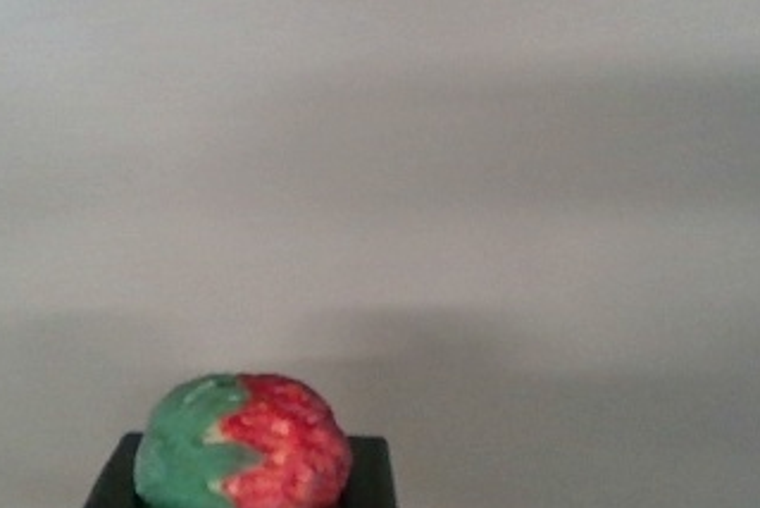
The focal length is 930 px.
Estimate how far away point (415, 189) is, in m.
0.205
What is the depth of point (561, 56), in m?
0.198
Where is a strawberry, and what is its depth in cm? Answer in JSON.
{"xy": [241, 471], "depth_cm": 13.2}
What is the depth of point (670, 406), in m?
0.207
